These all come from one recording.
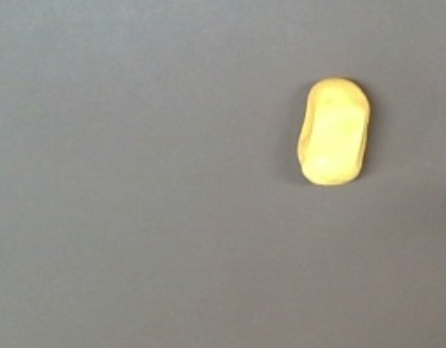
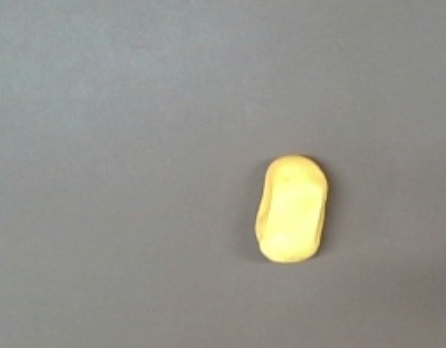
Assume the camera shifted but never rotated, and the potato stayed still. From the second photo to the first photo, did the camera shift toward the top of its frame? No.
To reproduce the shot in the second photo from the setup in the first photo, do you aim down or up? Up.
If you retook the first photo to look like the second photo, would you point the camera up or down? Up.
